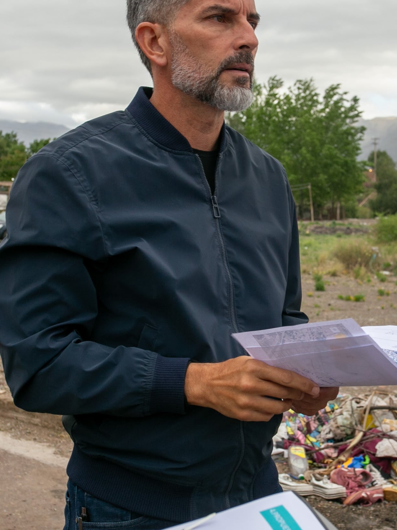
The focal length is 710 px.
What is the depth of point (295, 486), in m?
5.023
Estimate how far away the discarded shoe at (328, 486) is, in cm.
494.9
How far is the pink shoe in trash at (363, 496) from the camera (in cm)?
489.1
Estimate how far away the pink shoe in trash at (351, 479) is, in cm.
512.1
